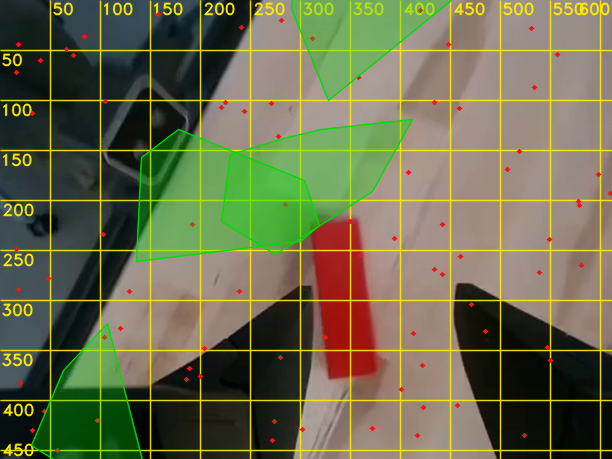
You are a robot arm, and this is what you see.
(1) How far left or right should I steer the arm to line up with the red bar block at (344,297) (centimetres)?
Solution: left by 1.3 centimetres
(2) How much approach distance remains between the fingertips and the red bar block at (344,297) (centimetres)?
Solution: 8.4 centimetres
